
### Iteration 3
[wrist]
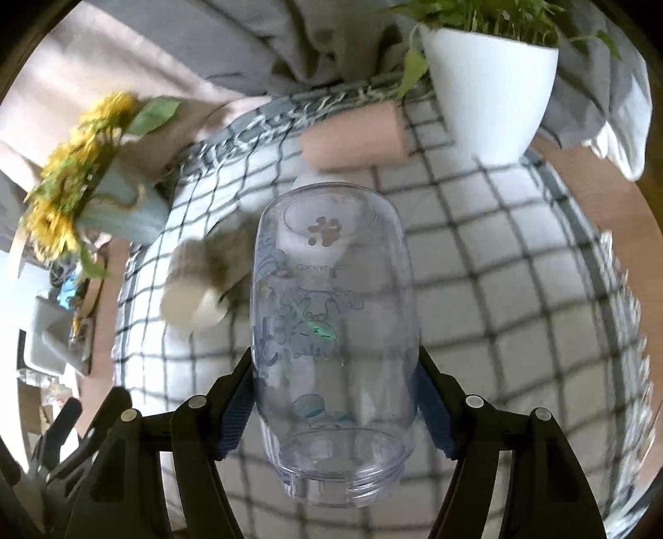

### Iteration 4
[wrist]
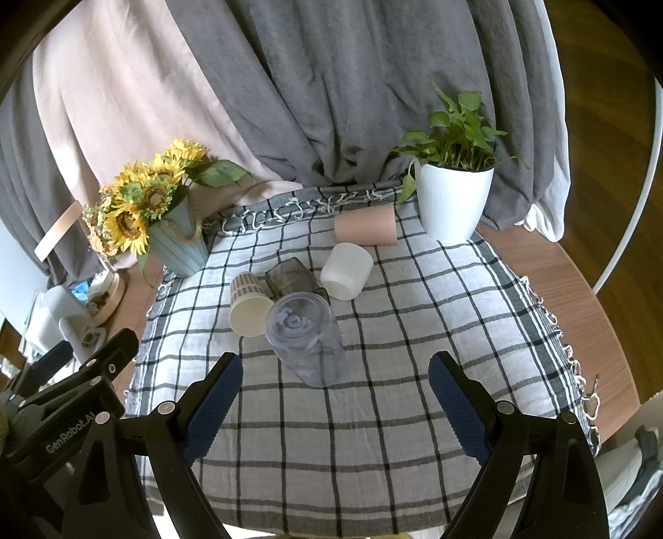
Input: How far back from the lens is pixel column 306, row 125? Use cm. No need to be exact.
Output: 44cm.
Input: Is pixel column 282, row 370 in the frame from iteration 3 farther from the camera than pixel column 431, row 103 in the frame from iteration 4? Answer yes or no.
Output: No.
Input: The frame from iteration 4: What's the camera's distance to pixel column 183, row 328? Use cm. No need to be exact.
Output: 40cm.
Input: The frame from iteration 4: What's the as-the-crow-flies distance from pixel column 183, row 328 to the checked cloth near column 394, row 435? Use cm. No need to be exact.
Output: 38cm.
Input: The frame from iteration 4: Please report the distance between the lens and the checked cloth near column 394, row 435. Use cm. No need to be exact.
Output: 24cm.
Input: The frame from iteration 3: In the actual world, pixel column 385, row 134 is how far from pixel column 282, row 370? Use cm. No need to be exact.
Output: 22cm.
